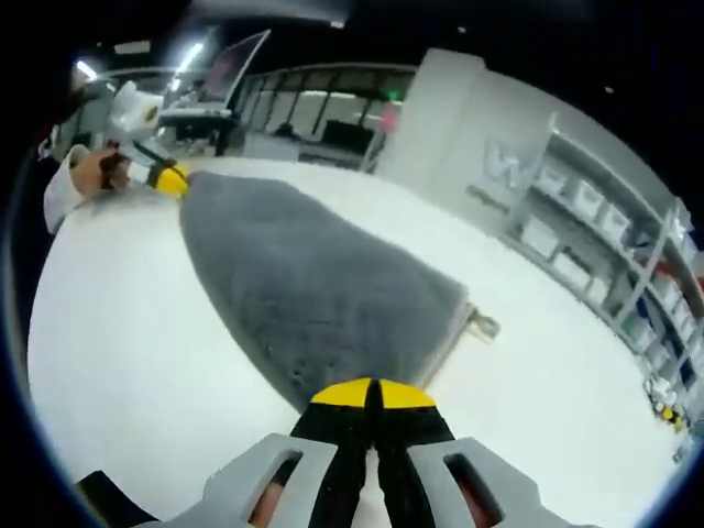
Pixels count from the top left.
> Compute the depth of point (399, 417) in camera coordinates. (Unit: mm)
Looks like 72 mm.
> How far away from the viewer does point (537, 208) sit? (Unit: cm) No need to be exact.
194 cm from the camera.
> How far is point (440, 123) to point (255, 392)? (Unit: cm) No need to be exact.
About 279 cm.
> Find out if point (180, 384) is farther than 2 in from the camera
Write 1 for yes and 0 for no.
1
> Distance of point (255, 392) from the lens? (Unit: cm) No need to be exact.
Around 10 cm.
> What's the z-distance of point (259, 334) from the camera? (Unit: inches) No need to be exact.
Around 5 in.
